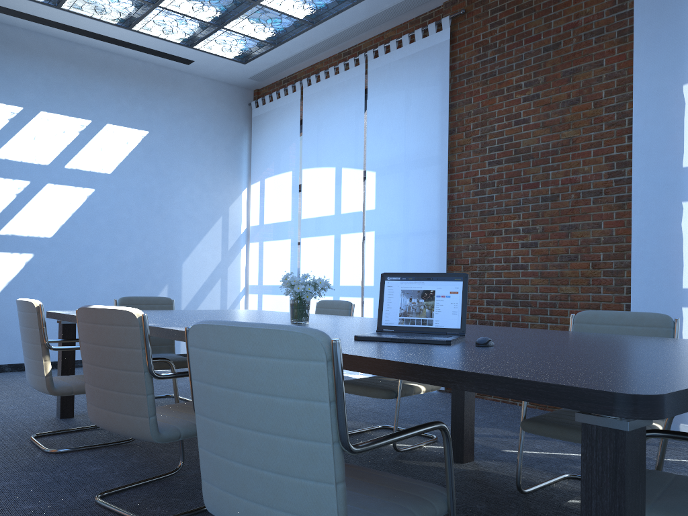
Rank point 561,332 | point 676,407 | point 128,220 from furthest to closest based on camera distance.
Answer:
1. point 128,220
2. point 561,332
3. point 676,407

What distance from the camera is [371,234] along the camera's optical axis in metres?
6.78

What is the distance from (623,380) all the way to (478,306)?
440 centimetres

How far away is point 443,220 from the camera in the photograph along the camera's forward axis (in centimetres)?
598

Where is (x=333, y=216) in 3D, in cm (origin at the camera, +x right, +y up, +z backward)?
(-13, 81, -732)

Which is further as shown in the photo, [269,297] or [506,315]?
[269,297]

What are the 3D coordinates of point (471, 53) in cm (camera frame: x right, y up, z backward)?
(125, 225, -586)

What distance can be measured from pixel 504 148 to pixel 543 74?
0.70m

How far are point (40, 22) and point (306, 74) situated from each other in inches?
133

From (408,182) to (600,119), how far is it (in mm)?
2085

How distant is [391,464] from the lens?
11.4ft

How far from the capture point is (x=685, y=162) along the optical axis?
4.27 metres

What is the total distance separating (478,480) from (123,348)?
196cm

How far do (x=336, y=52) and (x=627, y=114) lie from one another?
3953 millimetres

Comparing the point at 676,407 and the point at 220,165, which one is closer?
the point at 676,407

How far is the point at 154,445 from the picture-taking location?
378 cm

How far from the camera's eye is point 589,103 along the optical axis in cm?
491

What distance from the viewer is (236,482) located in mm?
1557

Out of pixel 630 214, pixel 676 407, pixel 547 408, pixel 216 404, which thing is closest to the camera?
pixel 676 407

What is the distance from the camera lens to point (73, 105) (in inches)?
288

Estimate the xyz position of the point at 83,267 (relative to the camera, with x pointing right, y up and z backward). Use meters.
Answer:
(-3.23, 0.17, -7.39)

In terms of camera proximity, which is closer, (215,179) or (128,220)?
(128,220)

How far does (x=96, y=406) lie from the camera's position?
2.69 meters
